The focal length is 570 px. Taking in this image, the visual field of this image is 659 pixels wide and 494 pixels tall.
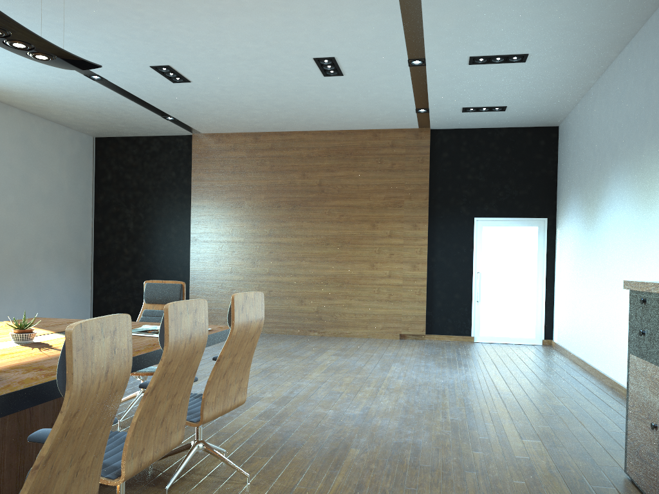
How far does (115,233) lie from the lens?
11195mm

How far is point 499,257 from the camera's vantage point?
32.3 ft

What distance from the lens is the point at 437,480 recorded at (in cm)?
346

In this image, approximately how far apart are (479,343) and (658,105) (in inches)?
212

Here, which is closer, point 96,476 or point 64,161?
point 96,476

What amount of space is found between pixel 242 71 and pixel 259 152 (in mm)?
3339

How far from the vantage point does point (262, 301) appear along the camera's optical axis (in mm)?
3501

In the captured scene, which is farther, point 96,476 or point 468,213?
point 468,213

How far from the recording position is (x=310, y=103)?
8593mm

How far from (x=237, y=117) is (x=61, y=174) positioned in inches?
139

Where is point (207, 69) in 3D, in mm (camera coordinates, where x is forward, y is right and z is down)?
(7145, -1528, -2560)

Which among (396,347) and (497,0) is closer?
(497,0)

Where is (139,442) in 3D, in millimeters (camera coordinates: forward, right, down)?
(2379, -791, 708)

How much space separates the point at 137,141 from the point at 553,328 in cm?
842

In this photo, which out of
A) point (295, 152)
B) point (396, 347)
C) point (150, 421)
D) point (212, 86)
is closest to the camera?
point (150, 421)

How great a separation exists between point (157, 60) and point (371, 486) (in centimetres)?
569

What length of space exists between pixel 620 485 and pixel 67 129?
10.4 meters

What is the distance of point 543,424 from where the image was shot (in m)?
4.74

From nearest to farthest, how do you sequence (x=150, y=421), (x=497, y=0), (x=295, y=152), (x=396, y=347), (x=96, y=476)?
(x=96, y=476), (x=150, y=421), (x=497, y=0), (x=396, y=347), (x=295, y=152)

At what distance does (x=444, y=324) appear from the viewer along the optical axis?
10002 mm

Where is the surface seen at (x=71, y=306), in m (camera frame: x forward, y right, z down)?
(10.71, -4.84, 0.62)

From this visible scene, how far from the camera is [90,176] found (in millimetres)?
11182

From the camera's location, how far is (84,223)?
1104cm
